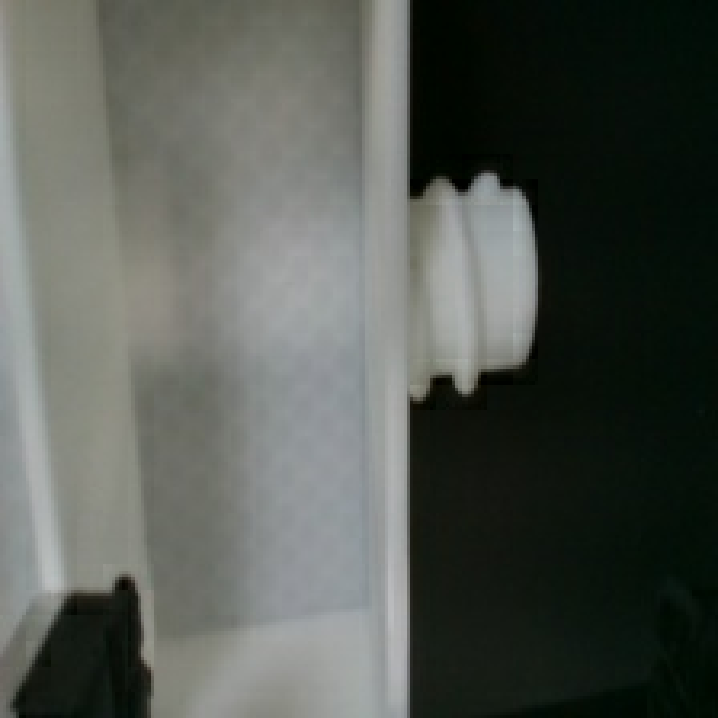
**Question:** Judging from the image, how far is the surface at (344, 395) from the surface at (62, 434), in millimeters? No need to be exact.
**Answer:** 65

**Question:** camera to the surface at (65, 546) distance pls
[millimeters] No need to be exact.
**Answer:** 95

**Question:** Please tell me the depth of the surface at (469, 415) as seen from the camera. [millimeters] No need to be exact.
**Answer:** 141

**Question:** The surface at (344, 395) — depth, in millimeters? No need to be exact.
**Answer:** 136

**Question:** Depth to the surface at (601, 68), please. [millimeters] No need to be exact.
**Answer:** 129

**Question:** Can you tell if the surface at (65, 43) is more than 40 millimeters away from the camera? Yes or no?
**Answer:** yes

**Question:** Depth of the surface at (472, 40) from the viewer, in millimeters? No need to be exact.
**Answer:** 124

**Question:** Guess how far the surface at (62, 434) is from the lens. [millimeters] No need to be exact.
**Answer:** 95

